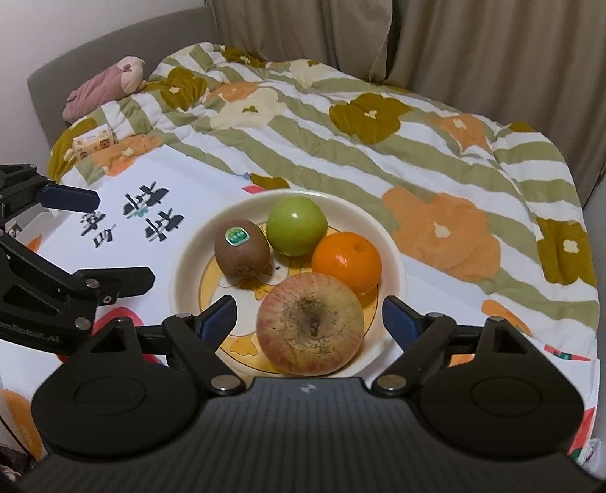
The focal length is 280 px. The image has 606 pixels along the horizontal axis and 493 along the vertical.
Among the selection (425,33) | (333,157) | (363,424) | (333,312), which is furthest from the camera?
(425,33)

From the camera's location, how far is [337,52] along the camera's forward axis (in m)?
1.069

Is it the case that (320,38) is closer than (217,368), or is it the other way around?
(217,368)

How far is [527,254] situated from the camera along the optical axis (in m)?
0.466

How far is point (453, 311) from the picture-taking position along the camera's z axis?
23.7 centimetres

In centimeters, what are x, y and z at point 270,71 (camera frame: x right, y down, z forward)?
(-17.7, -79.8, 122.9)

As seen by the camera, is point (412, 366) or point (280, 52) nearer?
point (412, 366)

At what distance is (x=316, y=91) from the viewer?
3.422ft

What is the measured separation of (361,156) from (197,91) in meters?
0.760

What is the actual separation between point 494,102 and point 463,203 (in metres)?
0.690

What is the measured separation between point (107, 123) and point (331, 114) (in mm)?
825

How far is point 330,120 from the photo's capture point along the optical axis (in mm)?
835

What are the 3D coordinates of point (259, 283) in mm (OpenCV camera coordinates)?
(-43, 46, 254)

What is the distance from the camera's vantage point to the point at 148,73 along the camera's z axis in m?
1.045

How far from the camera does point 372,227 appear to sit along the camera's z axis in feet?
0.865

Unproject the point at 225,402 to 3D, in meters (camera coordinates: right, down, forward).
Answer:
(-0.017, 0.035, 0.050)

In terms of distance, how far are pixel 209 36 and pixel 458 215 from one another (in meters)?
1.602

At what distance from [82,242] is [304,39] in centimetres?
129.2

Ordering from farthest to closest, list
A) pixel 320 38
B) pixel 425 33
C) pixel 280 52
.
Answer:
pixel 280 52, pixel 320 38, pixel 425 33

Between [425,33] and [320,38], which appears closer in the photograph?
[425,33]

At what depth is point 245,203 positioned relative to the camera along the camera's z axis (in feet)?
0.938

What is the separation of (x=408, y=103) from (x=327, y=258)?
0.950 metres

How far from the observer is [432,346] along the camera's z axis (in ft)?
0.234
